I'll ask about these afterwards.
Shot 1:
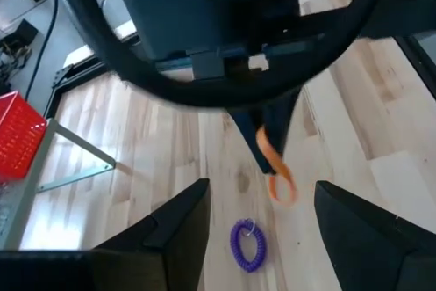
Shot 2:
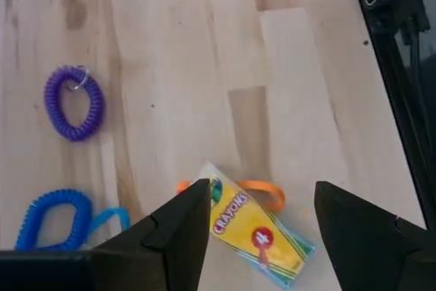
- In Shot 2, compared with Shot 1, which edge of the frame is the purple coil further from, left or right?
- right
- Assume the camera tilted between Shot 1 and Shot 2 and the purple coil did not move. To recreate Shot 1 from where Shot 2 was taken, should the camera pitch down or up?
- up
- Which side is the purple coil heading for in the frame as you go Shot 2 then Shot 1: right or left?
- right
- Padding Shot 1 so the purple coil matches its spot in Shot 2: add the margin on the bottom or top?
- bottom
